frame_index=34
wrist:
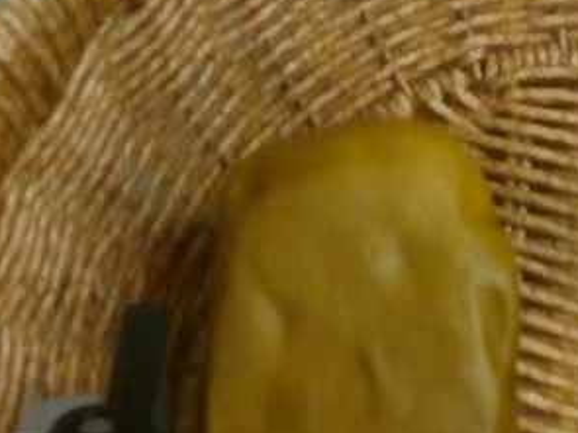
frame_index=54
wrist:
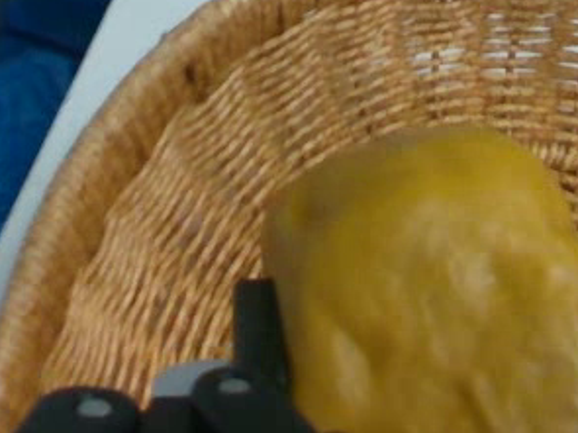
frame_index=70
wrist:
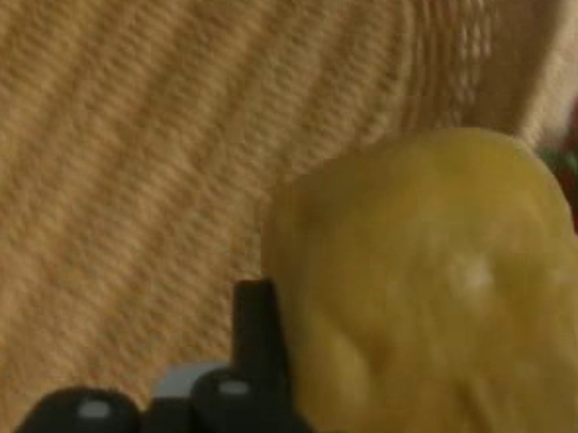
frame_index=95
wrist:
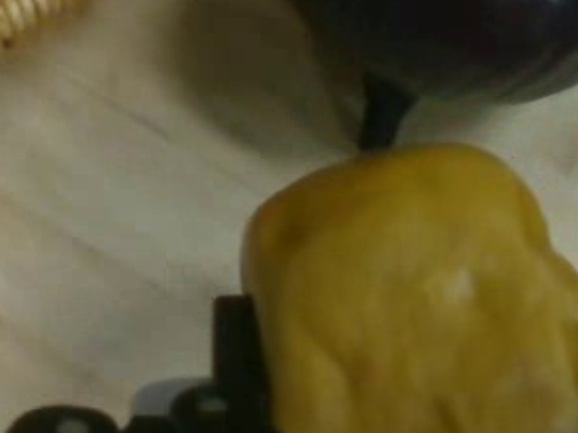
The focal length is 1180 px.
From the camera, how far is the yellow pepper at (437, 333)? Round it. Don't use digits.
Sixteen centimetres.

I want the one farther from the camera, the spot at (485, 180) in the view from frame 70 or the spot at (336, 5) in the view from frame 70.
The spot at (336, 5) in the view from frame 70.

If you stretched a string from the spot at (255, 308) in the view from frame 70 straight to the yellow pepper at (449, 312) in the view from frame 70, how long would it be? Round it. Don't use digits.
Three centimetres.

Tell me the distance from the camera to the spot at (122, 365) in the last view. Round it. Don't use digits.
Twenty-eight centimetres.

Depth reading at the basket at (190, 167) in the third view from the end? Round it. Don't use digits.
Thirty-three centimetres.

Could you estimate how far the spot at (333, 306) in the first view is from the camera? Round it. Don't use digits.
Twenty centimetres.

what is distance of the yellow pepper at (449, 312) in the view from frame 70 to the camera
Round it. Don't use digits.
Fifteen centimetres.

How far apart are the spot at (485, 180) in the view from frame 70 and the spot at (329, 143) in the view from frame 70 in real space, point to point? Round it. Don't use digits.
Twenty-nine centimetres.

